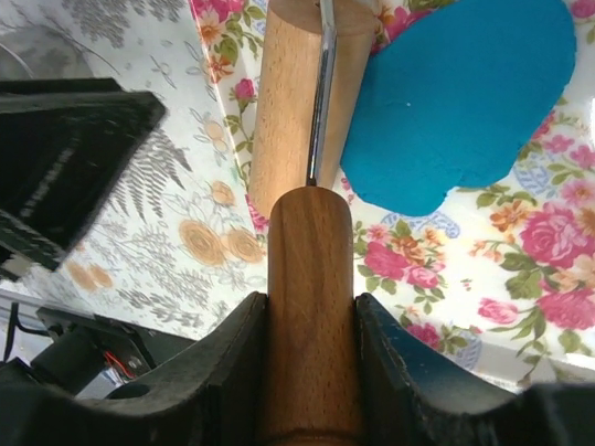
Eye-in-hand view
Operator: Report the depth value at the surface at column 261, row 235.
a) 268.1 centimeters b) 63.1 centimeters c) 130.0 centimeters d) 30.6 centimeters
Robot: d) 30.6 centimeters
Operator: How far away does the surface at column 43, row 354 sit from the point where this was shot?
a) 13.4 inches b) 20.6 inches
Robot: b) 20.6 inches
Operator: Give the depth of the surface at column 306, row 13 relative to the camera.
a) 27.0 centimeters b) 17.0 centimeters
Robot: b) 17.0 centimeters
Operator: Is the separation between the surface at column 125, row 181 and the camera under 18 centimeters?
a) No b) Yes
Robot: a) No
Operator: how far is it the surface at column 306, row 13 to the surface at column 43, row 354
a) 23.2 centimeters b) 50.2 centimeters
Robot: b) 50.2 centimeters
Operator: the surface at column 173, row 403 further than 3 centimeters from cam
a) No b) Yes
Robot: b) Yes
